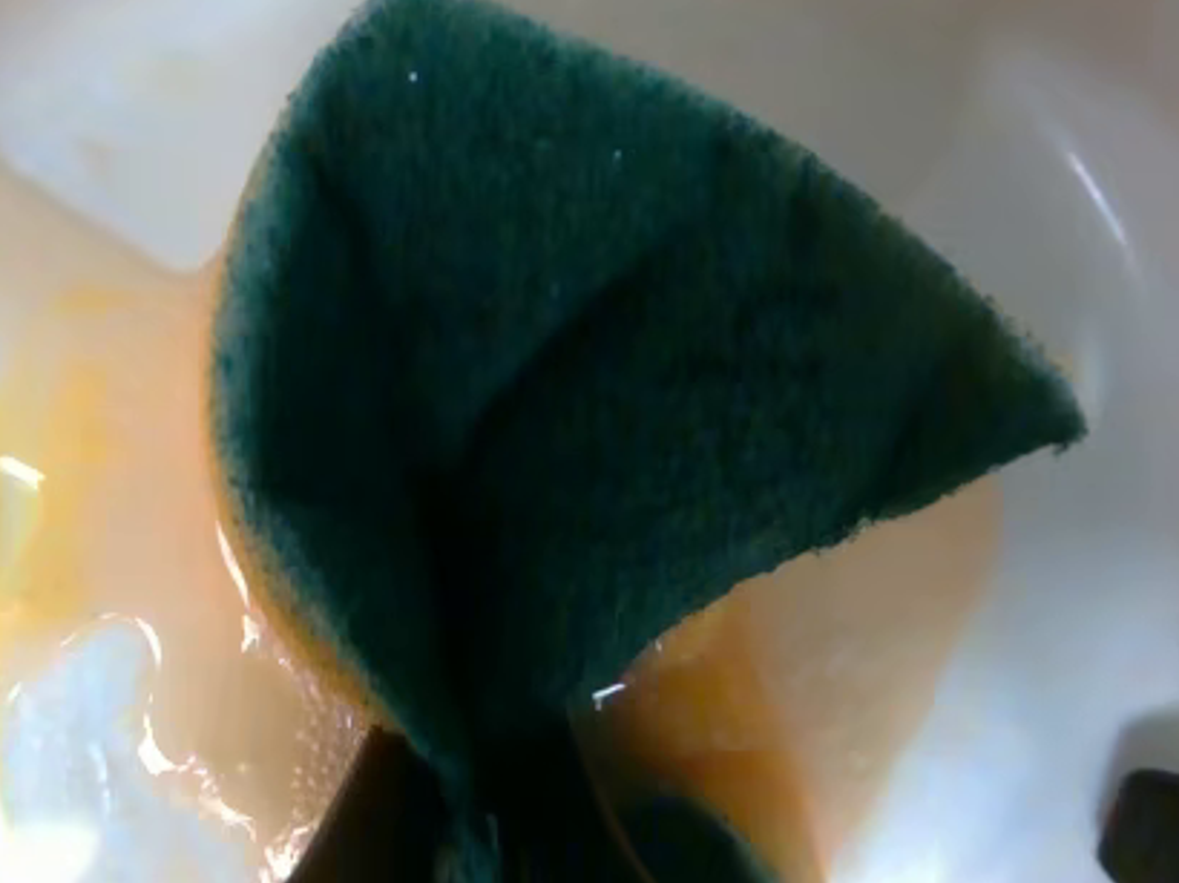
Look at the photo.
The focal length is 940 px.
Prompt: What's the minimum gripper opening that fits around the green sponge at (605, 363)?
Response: Around 7.2 cm across.

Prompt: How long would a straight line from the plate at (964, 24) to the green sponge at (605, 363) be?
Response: Best guess: 5.4 cm.

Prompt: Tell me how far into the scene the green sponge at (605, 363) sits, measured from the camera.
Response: Approximately 9.9 cm.

